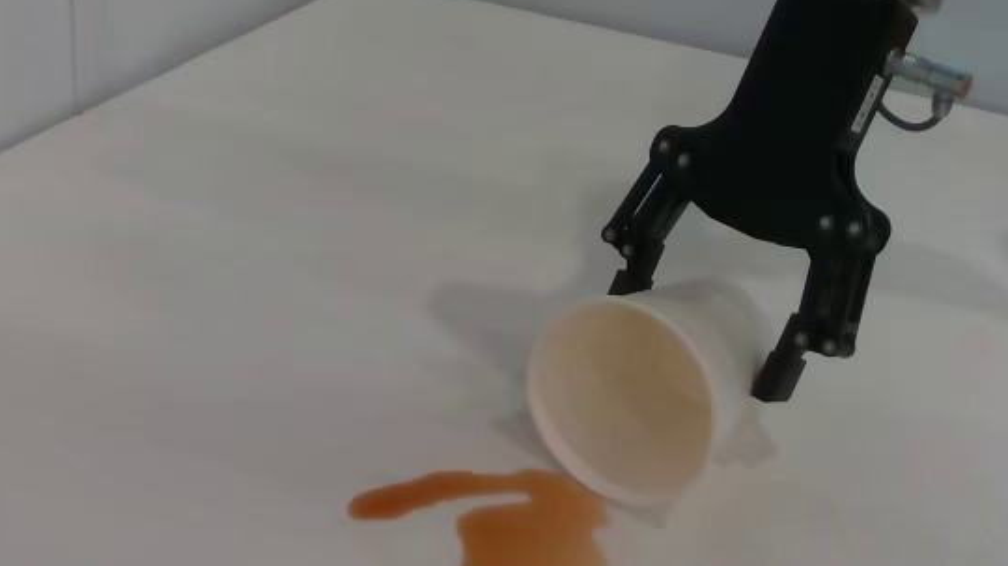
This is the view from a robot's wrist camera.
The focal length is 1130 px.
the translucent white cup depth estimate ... 411 mm
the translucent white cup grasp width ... 80 mm
